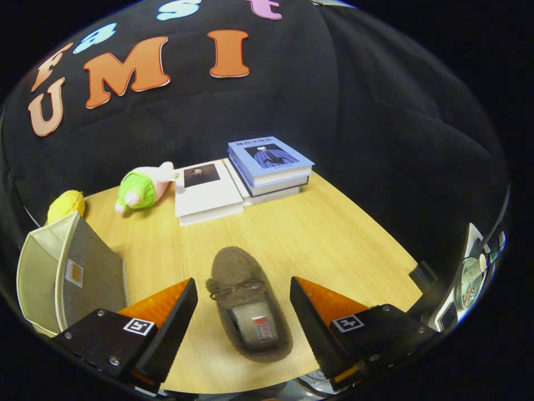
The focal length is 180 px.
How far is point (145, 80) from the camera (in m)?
0.461
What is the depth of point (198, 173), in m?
0.572
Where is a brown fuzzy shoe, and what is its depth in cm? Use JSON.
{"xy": [239, 286], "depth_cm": 22.0}
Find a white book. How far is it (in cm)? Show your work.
Position in the image: (208, 199)
Opposite edges: (175, 198), (234, 184)
Size in pixels = √((234 − 175)² + (198 − 184)²) = 61 px
True size ≈ 16.4 cm
Distance = focal length × true size / size in pixels = 180 × 16.4 / 61 = 48.4 cm
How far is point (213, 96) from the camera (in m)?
0.609
